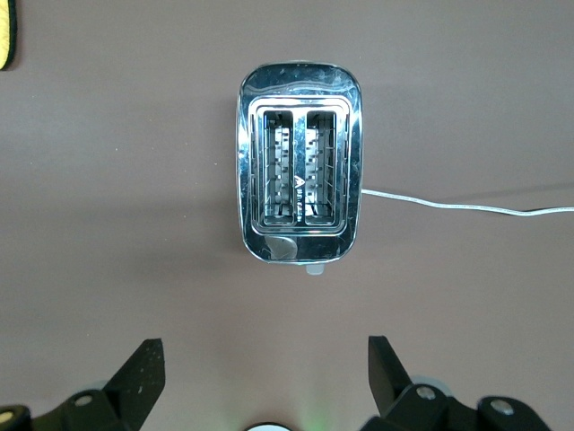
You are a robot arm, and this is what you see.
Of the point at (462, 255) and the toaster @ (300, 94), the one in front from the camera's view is the toaster @ (300, 94).
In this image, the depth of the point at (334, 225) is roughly 0.44 metres.
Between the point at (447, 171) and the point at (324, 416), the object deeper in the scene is the point at (324, 416).
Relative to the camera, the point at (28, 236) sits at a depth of 0.62 metres.
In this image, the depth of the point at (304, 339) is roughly 0.67 metres.
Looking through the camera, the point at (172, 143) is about 0.60 metres away.
